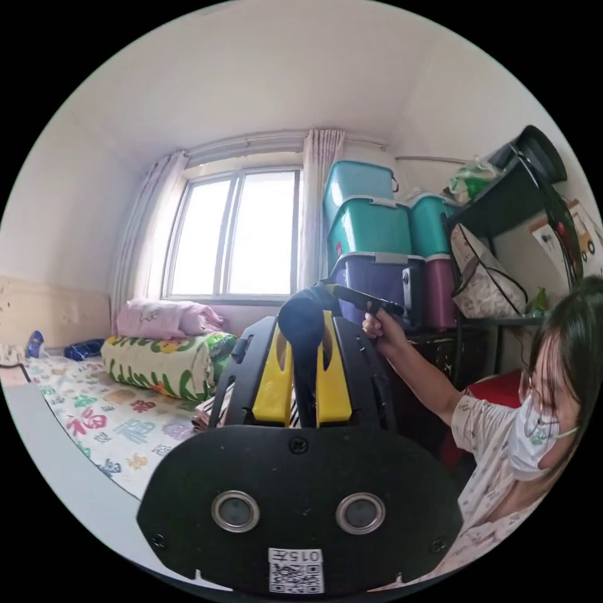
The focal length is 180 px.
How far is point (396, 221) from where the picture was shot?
4.696 ft

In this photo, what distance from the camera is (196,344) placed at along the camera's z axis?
145.9cm

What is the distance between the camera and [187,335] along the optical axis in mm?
1573

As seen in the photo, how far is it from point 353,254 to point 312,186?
5.211 feet

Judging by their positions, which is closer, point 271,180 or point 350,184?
point 350,184

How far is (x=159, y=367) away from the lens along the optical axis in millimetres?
1252

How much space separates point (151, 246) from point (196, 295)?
54.55 inches

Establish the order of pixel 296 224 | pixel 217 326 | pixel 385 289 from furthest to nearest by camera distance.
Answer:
pixel 296 224 > pixel 217 326 > pixel 385 289

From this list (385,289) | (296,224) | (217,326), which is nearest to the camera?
(385,289)

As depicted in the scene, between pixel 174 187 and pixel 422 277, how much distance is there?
4.545m

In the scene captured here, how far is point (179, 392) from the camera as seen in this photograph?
1241mm

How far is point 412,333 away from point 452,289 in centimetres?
54.7

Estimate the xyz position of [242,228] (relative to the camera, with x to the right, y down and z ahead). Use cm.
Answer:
(-113.1, -143.4, 290.2)

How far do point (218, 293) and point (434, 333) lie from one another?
3070 millimetres

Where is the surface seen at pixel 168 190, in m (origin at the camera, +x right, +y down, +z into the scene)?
(-2.754, -2.358, 2.422)

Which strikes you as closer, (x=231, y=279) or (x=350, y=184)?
(x=350, y=184)

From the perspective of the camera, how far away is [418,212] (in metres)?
1.422

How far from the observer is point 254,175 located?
9.797 ft

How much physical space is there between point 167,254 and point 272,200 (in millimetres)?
2404

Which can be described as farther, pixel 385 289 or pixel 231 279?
pixel 231 279

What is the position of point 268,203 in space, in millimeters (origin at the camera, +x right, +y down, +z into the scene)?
(-680, -1941, 2900)

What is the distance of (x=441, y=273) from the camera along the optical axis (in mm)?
1233

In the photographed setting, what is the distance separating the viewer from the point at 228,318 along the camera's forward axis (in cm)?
247.2
